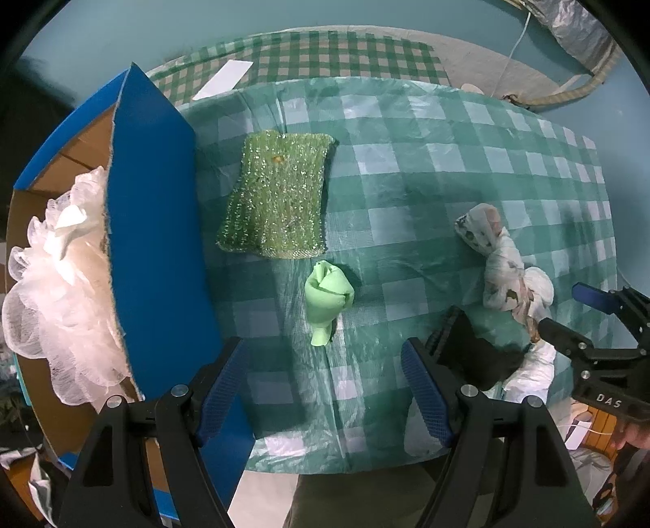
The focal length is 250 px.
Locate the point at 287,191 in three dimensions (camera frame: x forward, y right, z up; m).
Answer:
(0.179, -0.028, 0.062)

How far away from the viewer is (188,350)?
0.131m

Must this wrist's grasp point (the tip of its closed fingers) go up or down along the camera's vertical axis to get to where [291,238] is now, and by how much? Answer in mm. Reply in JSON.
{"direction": "up", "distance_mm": 61}

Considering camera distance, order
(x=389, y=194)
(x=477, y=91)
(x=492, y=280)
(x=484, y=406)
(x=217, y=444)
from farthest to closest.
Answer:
1. (x=477, y=91)
2. (x=389, y=194)
3. (x=492, y=280)
4. (x=217, y=444)
5. (x=484, y=406)

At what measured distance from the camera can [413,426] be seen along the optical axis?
0.163 metres

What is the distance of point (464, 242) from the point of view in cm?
19.0

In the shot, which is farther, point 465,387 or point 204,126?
point 204,126

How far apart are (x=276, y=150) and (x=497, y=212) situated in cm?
18.3

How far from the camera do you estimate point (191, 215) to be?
0.577 ft

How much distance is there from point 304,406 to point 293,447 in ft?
0.162

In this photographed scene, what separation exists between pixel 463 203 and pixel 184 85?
0.876m

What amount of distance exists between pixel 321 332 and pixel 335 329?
18 millimetres

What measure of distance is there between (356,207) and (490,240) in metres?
0.112

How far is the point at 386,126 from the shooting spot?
19.2cm

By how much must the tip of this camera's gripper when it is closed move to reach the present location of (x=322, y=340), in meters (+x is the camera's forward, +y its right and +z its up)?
(0.048, -0.001, -0.015)

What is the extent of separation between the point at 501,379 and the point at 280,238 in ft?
0.776

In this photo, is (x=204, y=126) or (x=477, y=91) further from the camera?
(x=477, y=91)

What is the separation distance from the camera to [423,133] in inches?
7.57

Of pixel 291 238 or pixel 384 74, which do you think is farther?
pixel 384 74

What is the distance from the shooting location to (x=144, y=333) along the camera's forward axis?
93 mm

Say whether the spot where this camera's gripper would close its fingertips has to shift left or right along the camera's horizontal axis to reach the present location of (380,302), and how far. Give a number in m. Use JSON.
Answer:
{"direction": "right", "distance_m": 0.044}

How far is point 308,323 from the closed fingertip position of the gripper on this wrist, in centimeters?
6.0

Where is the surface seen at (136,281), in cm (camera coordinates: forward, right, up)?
(9.6, -9.1, -0.4)

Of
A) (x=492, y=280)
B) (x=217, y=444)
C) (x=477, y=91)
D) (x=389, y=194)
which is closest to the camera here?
(x=217, y=444)

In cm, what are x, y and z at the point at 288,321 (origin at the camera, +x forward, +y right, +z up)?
(18.9, -2.8, -3.7)

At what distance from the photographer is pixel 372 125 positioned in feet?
0.631

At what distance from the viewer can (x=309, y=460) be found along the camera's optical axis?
0.608ft
